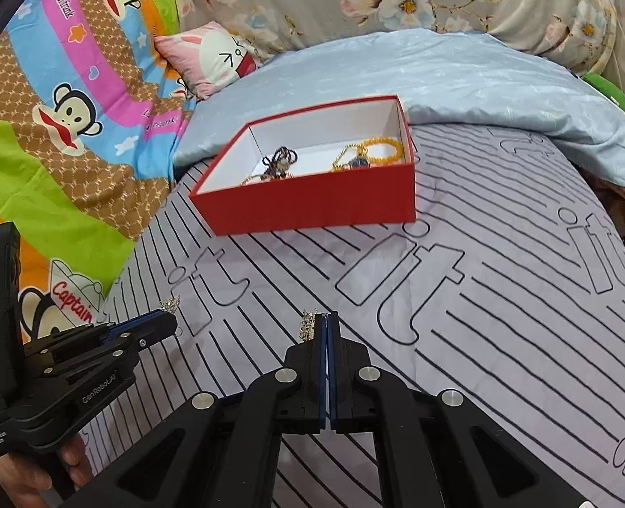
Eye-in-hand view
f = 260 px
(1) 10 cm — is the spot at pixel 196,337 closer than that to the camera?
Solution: No
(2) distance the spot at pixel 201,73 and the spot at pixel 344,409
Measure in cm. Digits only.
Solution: 104.7
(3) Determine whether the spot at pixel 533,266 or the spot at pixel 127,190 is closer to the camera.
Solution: spot at pixel 533,266
